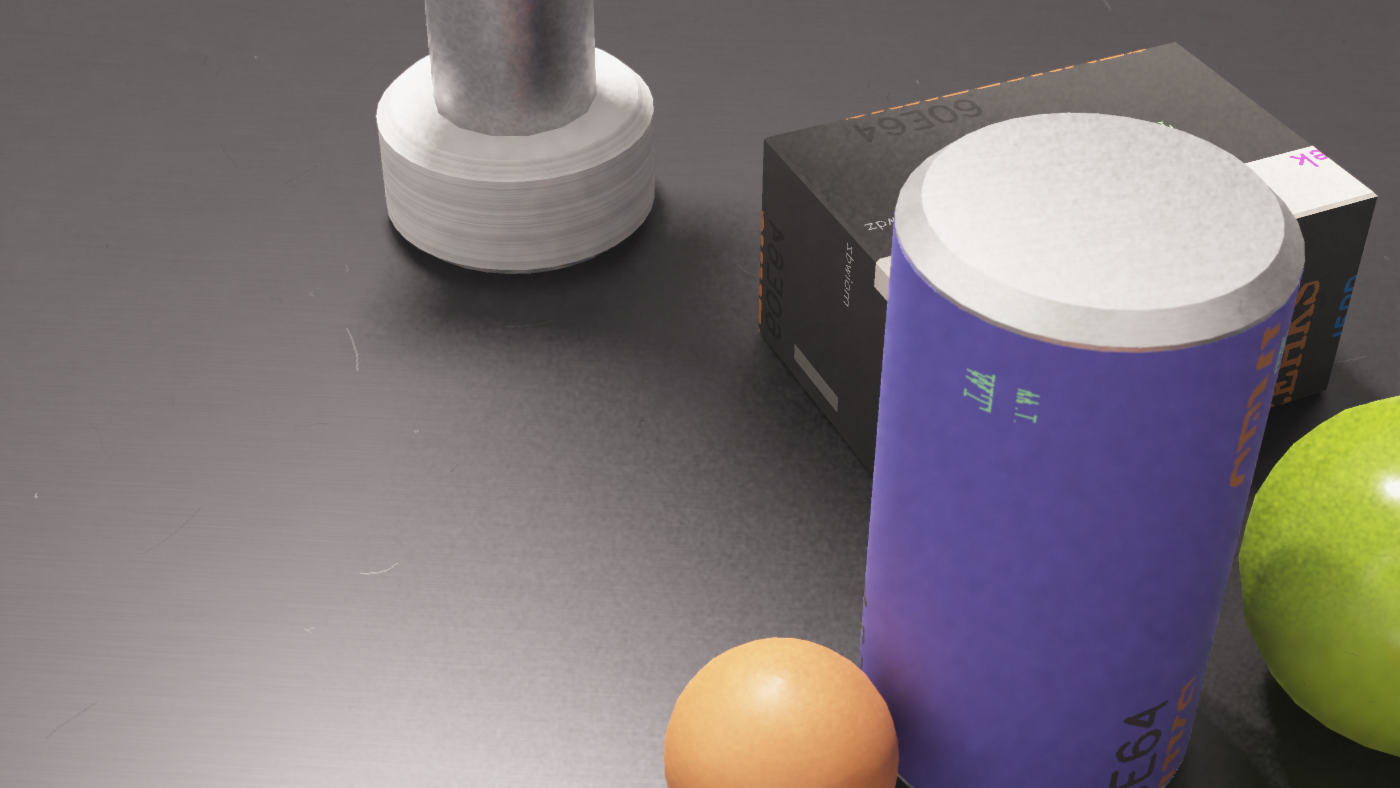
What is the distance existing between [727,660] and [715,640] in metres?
0.06

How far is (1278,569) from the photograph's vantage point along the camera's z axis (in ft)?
1.19

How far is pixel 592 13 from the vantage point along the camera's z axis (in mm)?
497

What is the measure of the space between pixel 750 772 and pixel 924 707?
0.130 ft

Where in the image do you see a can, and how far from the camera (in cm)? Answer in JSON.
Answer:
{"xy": [1067, 445], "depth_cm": 30.4}

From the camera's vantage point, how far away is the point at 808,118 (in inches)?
22.54

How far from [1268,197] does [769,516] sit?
0.508 feet

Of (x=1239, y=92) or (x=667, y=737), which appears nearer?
(x=667, y=737)

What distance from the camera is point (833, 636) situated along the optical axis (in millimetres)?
407

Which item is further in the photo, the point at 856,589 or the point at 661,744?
the point at 856,589

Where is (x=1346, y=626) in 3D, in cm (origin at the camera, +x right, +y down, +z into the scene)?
(11.7, 4.2, 35.0)

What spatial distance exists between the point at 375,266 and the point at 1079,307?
10.34 inches

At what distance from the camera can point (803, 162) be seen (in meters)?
0.45

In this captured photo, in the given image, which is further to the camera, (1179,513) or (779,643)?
(779,643)

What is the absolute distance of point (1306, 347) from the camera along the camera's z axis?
0.46 m

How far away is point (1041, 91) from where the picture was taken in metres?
0.47

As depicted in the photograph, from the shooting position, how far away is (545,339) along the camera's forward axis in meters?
0.49

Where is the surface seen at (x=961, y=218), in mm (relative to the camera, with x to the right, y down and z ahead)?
(42, -28, 311)
